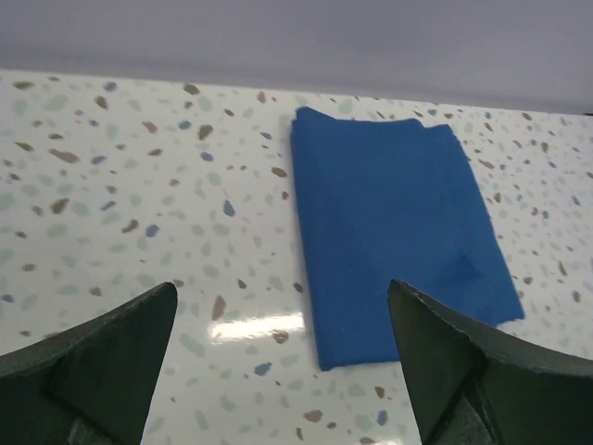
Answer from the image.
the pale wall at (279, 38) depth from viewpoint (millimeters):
453
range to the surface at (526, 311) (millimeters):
507
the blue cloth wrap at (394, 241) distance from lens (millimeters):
471
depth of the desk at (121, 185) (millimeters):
402
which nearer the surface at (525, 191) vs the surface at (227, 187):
surface at (227, 187)
